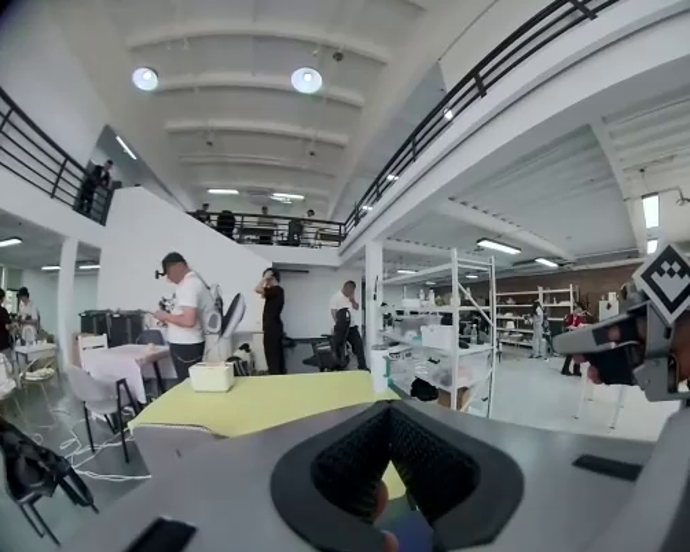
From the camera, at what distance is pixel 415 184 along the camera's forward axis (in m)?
2.328

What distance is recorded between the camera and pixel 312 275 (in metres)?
6.803

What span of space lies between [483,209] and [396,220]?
4.409 feet

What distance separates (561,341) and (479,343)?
2126 millimetres

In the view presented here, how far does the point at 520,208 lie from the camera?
2.344 meters

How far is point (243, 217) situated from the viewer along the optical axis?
5820mm

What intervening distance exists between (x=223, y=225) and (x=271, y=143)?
2988mm

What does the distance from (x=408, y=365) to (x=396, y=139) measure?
6183mm

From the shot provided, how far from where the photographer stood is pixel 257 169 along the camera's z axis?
7261 millimetres

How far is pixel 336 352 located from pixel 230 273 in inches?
104.07

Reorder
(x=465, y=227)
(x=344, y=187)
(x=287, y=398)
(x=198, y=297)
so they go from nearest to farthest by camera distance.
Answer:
(x=287, y=398)
(x=198, y=297)
(x=465, y=227)
(x=344, y=187)

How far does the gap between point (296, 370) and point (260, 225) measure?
4491mm

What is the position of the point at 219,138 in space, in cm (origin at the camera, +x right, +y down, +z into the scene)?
(-403.9, -430.9, 566.0)

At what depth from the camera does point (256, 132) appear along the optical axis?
222.18 inches

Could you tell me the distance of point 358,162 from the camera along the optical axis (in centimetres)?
530.4

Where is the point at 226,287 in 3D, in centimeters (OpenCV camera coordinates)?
(-226.9, 18.6, 382.0)

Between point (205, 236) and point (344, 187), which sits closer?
point (205, 236)

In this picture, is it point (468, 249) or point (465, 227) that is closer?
point (465, 227)

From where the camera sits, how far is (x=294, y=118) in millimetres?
5366

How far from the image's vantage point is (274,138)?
592.9 cm

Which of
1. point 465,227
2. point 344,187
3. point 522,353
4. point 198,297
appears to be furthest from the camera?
point 344,187

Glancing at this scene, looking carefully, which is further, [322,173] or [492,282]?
[322,173]

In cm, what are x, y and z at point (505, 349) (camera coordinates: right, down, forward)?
(479.9, 219.3, 486.6)
